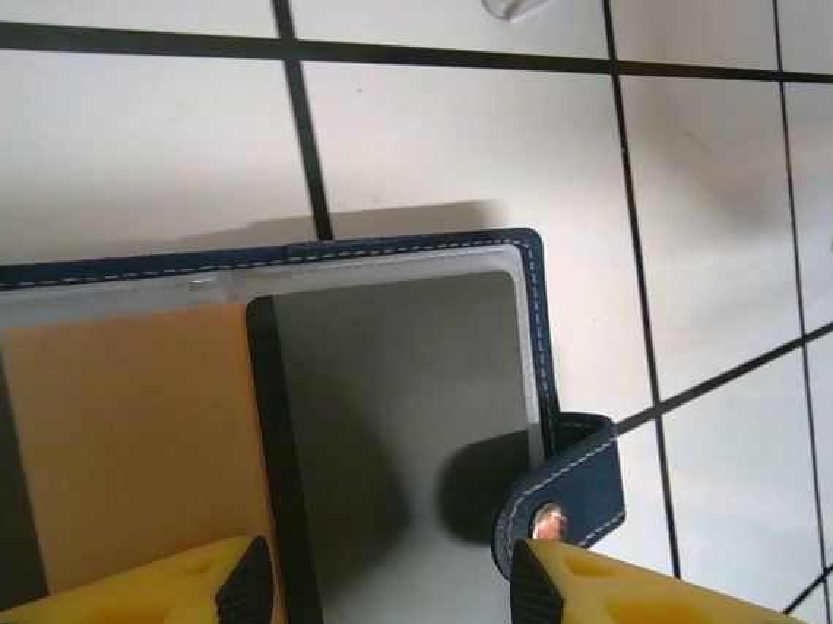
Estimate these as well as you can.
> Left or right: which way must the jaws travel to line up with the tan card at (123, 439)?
Left, judging by the image.
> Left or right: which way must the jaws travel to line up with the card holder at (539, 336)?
Right, judging by the image.
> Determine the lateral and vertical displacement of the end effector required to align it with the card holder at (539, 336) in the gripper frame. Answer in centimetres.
Go 3.2cm to the right and 2.1cm up.
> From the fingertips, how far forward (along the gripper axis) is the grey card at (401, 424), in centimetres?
Something like 2.0cm.
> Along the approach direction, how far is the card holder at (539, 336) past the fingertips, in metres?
Around 0.043m to go.
